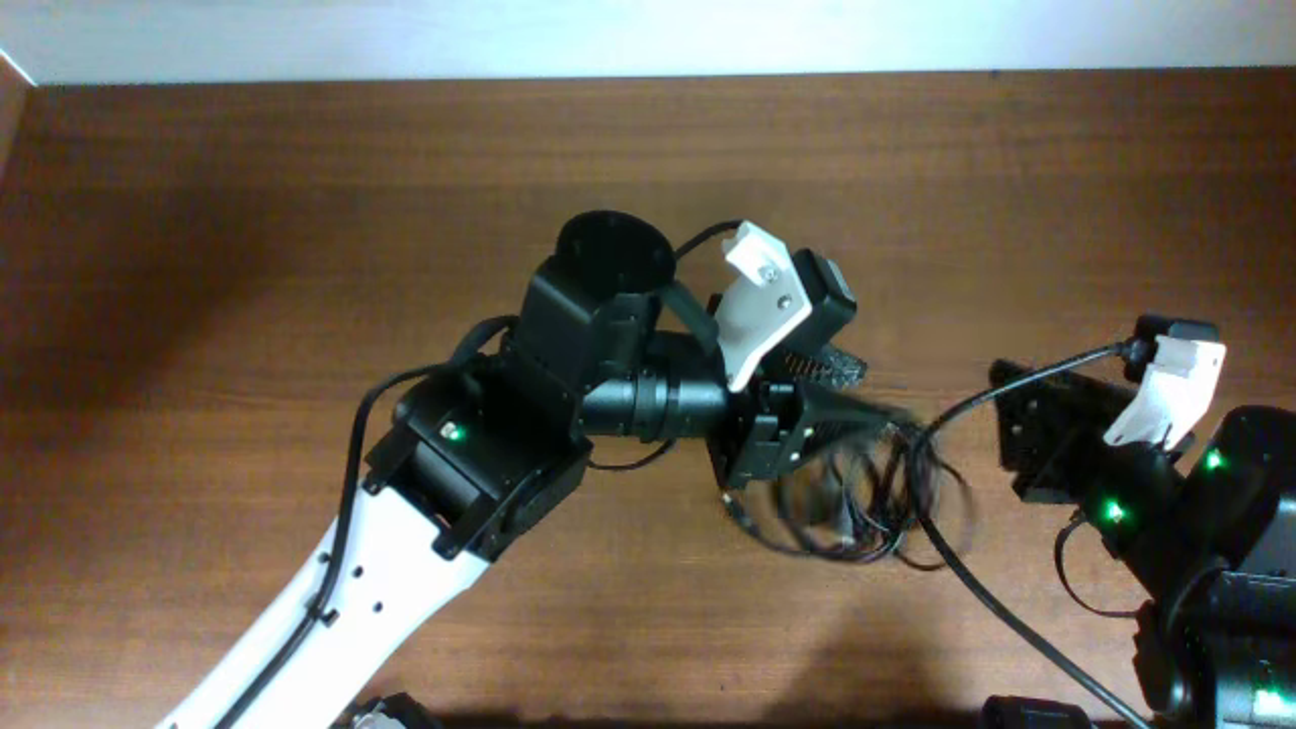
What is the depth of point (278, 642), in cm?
40.3
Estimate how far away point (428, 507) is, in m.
0.417
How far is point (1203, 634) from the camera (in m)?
0.443
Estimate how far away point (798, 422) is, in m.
0.487
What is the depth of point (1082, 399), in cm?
55.8
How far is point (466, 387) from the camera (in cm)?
44.4
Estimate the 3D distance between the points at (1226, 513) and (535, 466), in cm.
33.9
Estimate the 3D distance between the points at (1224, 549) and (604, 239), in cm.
34.2
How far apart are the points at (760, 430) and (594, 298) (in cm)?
12.3
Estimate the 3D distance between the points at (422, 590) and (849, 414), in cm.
24.6
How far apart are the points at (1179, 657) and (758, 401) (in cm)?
23.6
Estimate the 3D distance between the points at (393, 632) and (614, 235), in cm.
20.9
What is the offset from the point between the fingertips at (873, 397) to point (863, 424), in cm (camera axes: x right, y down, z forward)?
-1.0, 1.4, -1.8
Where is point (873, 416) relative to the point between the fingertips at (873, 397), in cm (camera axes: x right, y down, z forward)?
-0.6, 0.9, -2.5
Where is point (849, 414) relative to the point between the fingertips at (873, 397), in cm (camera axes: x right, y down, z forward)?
-2.2, 0.8, -3.6
